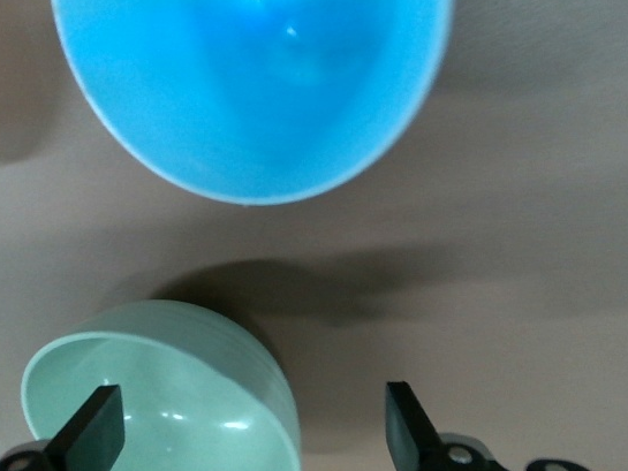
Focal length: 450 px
- The green bowl located at column 209, row 403 is on the left or the right of the end effector?
- left
- Camera frame question: should the TCP go up or down to point at the blue bowl located at column 255, row 74?
- up
- How much more forward travel do the fingers need to be level with the green bowl located at column 209, row 403?
- 84 mm
